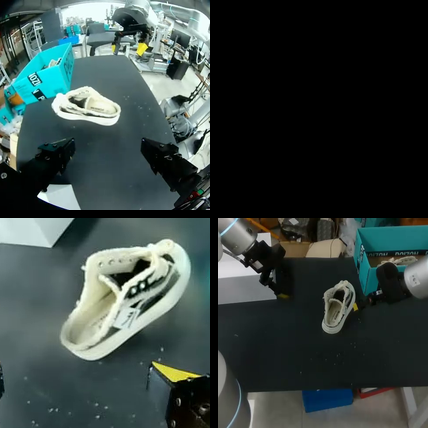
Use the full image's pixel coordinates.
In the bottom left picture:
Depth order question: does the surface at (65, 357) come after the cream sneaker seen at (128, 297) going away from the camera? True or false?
true
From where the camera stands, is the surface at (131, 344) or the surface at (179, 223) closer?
the surface at (131, 344)
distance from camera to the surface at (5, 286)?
roughly 44.4 centimeters
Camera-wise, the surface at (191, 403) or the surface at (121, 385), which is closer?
the surface at (191, 403)
